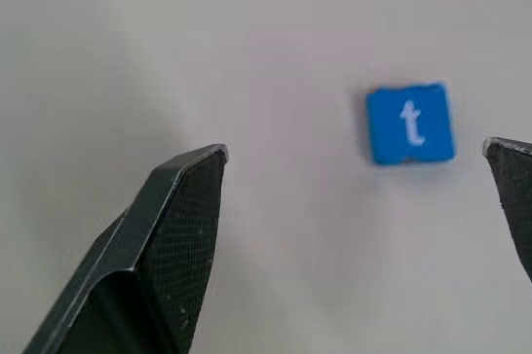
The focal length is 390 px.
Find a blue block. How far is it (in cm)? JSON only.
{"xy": [410, 116], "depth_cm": 14.4}
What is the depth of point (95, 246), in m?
0.061
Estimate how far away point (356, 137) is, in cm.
15.0
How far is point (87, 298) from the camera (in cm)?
5.4
